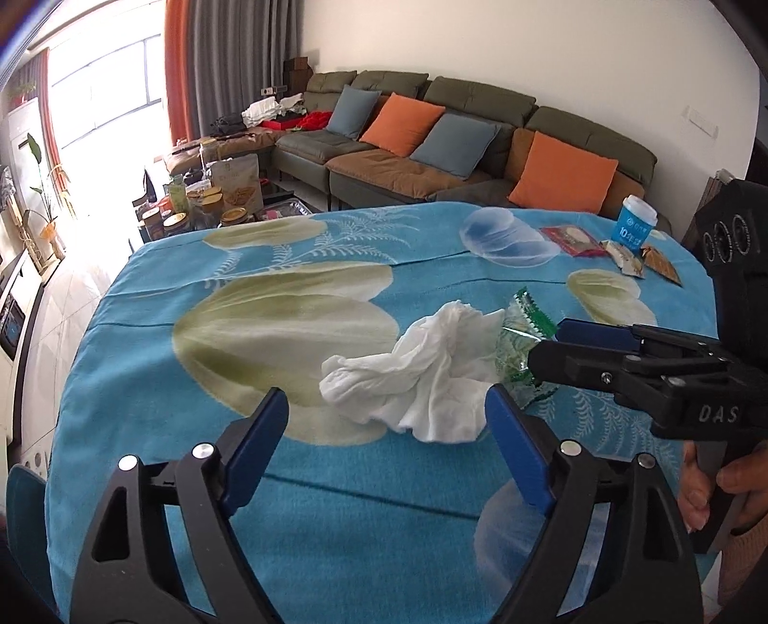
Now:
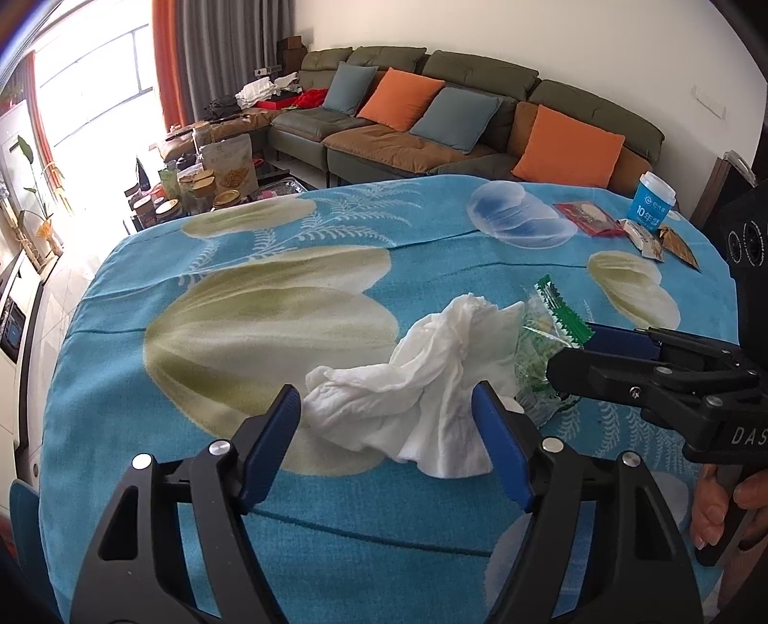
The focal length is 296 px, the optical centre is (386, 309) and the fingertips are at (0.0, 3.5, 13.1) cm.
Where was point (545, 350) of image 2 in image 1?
[521, 347]
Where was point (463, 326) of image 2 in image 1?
[452, 324]
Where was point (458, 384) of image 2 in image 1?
[446, 371]
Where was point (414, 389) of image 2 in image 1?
[412, 375]
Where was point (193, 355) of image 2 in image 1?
[222, 346]
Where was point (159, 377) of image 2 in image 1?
[189, 363]
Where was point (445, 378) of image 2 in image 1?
[436, 365]
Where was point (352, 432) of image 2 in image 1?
[360, 407]
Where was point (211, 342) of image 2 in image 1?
[239, 336]
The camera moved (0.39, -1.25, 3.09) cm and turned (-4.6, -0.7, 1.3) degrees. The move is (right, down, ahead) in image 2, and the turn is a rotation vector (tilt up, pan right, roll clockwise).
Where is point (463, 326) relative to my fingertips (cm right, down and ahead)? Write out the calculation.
Same point in image 1: (452, 324)
Lens distortion: small
Without the rotation = (452, 324) rotated by (4.6, 0.7, -1.3) degrees = (456, 299)
Parallax in y = 299 − 326 = -27 px
Pixels from centre = 299 − 309 = -10 px
Depth = (focal length × move down − pixels from centre × move ahead) / parallax = (296 × (-1.25) − (-10) × 3.09) / (-27) = (-370 − (-30.9)) / (-27) = -339.1 / (-27) = 12.6 cm
Right of the camera = (x − centre x) × depth / focal length = (463 − 386) × 12.6 / 296 = 3.3 cm
Down from the camera = (y − centre y) × depth / focal length = (326 − 309) × 12.6 / 296 = 0.7 cm
Offset = (right, down, depth) − fingertips = (3.3, 0.7, 12.6) − (0.0, 3.5, 13.1) = (3.3, -2.8, -0.5) cm
If I closed now, would that point be between the fingertips? no
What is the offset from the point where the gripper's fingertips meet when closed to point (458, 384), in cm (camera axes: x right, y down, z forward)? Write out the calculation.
Same point in image 1: (446, 371)
Lens distortion: small
Without the rotation = (446, 371) rotated by (4.6, 0.7, -1.3) degrees = (450, 345)
Parallax in y = 345 − 384 = -39 px
Pixels from centre = 345 − 309 = 36 px
Depth = (focal length × move down − pixels from centre × move ahead) / parallax = (296 × (-1.25) − 36 × 3.09) / (-39) = (-370 − 111.24) / (-39) = -481.24 / (-39) = 12.3 cm
Right of the camera ≈ 3.1 cm
Down from the camera ≈ 3.3 cm
Offset = (right, down, depth) − fingertips = (3.1, 3.3, 12.3) − (0.0, 3.5, 13.1) = (3.1, -0.2, -0.8) cm
If I closed now, would that point be between the fingertips? maybe
